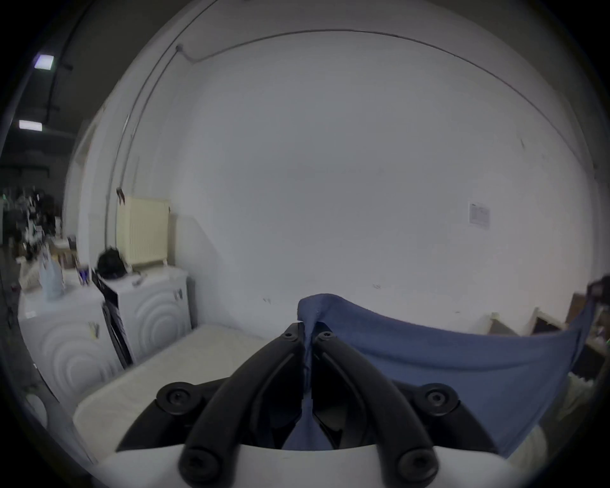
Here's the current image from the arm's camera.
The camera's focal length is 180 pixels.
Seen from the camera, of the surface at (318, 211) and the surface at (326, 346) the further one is the surface at (318, 211).
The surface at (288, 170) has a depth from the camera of 101.9 cm.
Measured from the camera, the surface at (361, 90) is 87.9 cm away.
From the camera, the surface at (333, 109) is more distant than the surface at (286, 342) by 84.7 cm.
